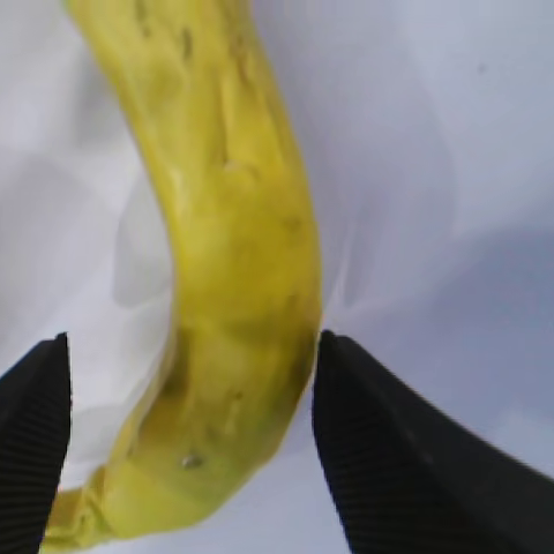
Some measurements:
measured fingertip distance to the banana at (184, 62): 6 cm
